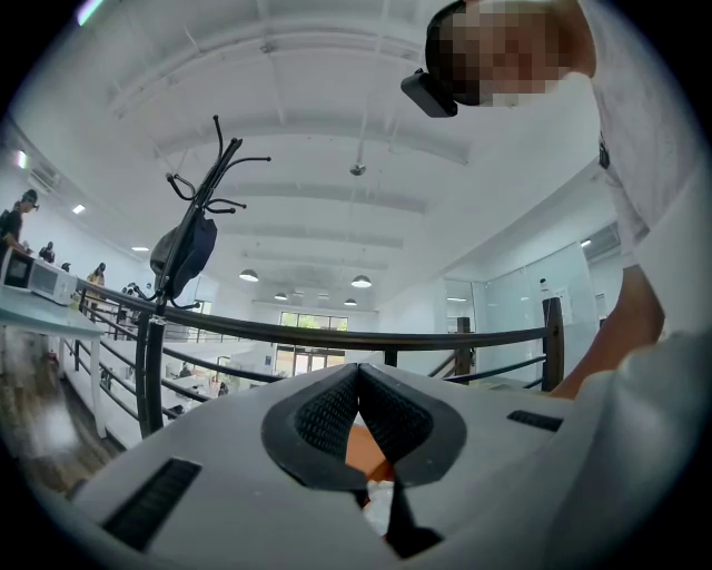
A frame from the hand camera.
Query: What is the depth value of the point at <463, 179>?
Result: Approx. 262 cm
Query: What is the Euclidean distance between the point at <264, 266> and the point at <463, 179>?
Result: Approx. 624 cm
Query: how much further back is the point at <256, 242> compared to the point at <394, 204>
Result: Approx. 105 cm
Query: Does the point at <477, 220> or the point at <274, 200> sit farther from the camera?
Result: The point at <274, 200>
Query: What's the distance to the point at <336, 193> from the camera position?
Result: Approx. 344 cm
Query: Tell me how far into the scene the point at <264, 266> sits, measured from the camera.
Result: Approx. 553 cm
